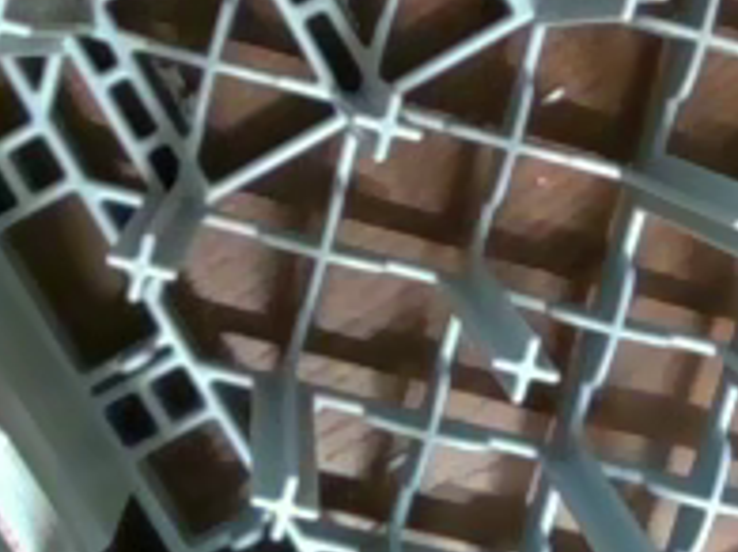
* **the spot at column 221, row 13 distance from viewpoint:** 30 cm.
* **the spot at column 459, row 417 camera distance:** 33 cm.
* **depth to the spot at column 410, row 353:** 33 cm.
